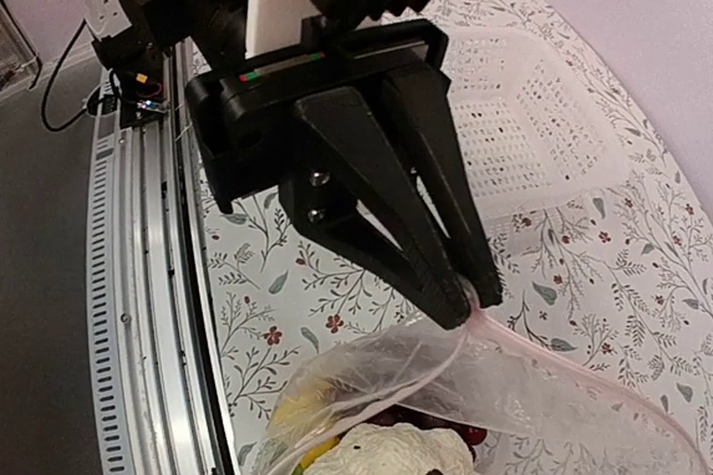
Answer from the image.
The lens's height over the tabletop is 40.7 centimetres.
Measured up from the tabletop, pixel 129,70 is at 5.6 centimetres.
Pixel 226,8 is 31.3 centimetres above the tabletop.
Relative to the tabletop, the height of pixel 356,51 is 31.9 centimetres.
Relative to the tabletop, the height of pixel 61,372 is 0.0 centimetres.
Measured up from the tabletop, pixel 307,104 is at 32.2 centimetres.
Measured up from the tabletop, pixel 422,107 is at 31.3 centimetres.
